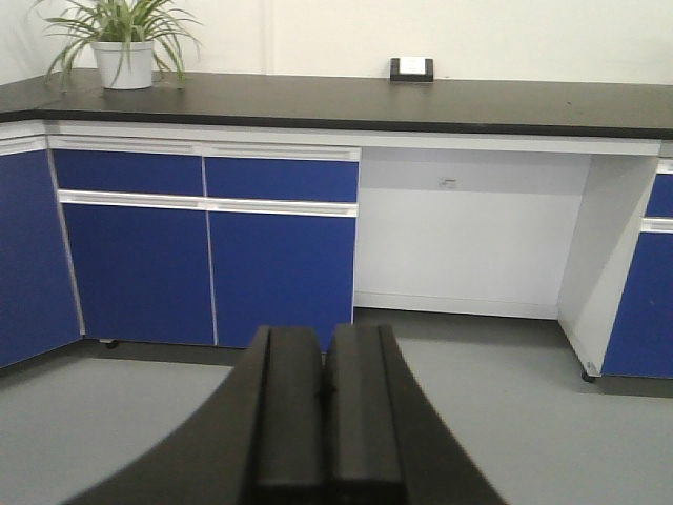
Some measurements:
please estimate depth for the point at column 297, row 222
approx. 1.32 m
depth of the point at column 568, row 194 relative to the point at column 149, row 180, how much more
approx. 0.27 m
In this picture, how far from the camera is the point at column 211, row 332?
approx. 1.47 m
